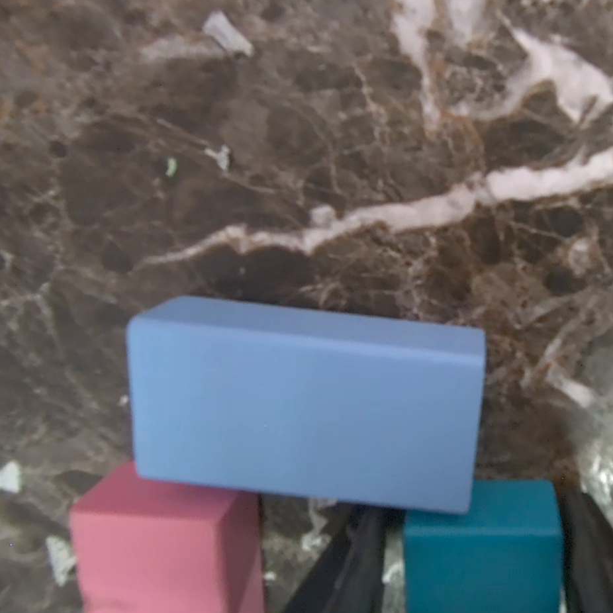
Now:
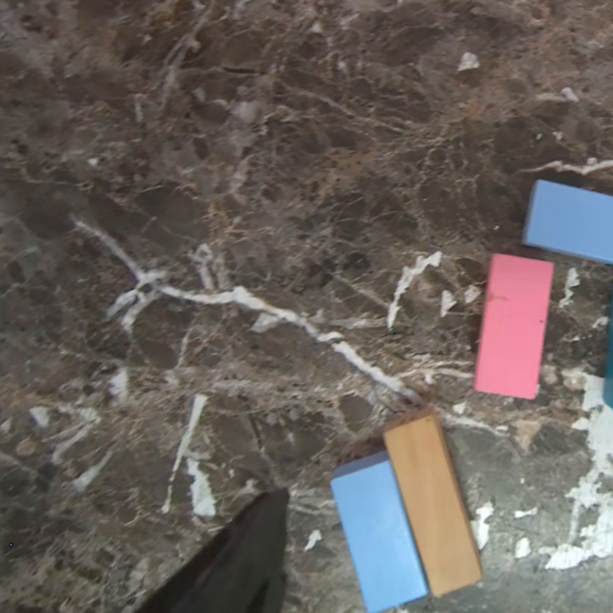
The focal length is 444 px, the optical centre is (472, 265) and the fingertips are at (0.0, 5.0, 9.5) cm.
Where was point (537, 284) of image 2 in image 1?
[186, 574]
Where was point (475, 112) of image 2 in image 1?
out of view
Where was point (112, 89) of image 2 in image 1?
out of view
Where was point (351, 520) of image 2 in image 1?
out of view
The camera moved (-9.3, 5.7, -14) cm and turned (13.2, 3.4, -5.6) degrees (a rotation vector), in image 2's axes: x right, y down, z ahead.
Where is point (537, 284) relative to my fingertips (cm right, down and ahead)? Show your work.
Match in image 1: (186, 574)
Lens distortion: small
With the camera's turn undone = (186, 574) rotated by (-13.2, -3.4, 5.6) degrees = (33, 739)
Disparity in x = 33 - 537 = -504 px
Pixels from centre = 33 - 472 = -439 px
Depth = (focal length × move right - pixels from centre × move ahead) / disparity = (444 × (-9.3) - (-439) × (-14)) / (-504) = (-4129.2 - 6146) / (-504) = -10275.2 / (-504) = 20.4 cm
Right of the camera = (x - centre x) × depth / focal length = (537 - 472) × 20.4 / 444 = 3.0 cm
Down from the camera = (y - centre y) × depth / focal length = (284 - 265) × 20.4 / 444 = 0.9 cm
Offset = (right, down, depth) - fingertips = (3.0, 0.9, 20.4) - (0.0, 5.0, 9.5) = (3.0, -4.1, 10.9) cm
Is that point where the fingertips would close? no
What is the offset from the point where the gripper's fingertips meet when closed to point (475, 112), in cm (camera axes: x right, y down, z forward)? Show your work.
Match in image 1: out of view, so can't triangulate
Estimated depth ≈ 22.2 cm
Right of the camera ≈ 0.2 cm
Down from the camera ≈ -7.2 cm
Offset = (right, down, depth) - fingertips = (0.2, -7.2, 22.2) - (0.0, 5.0, 9.5) = (0.2, -12.2, 12.7) cm
Is that point where the fingertips would close? no
